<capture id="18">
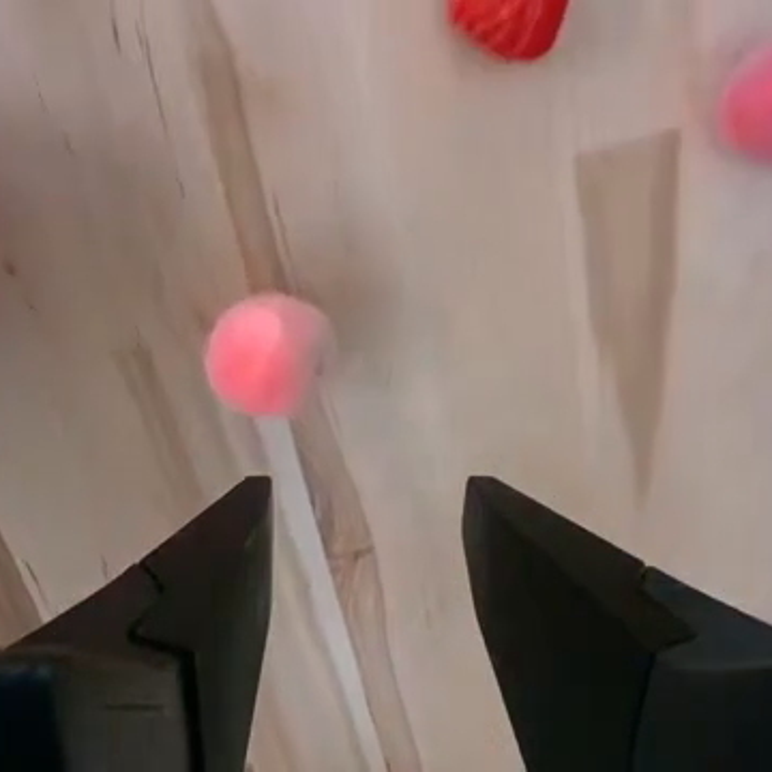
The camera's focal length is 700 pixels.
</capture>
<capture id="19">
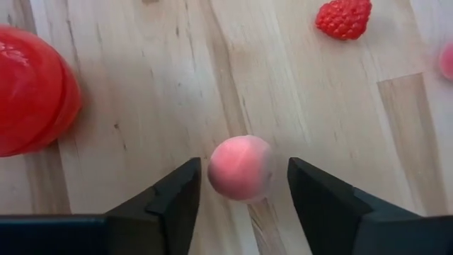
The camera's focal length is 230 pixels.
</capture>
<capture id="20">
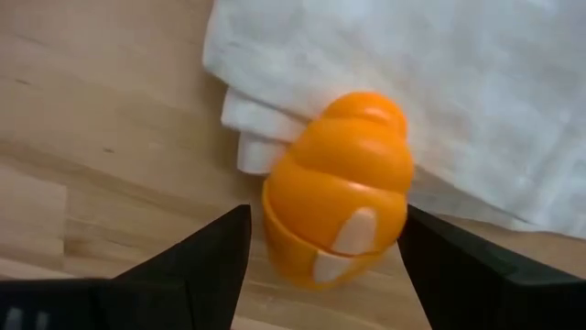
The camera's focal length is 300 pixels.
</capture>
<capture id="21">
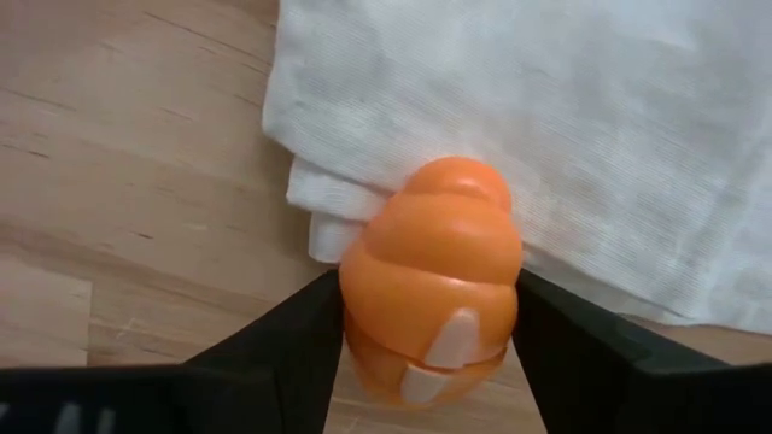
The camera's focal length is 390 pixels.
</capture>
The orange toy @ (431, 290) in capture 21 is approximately 4.0 centimeters in width.
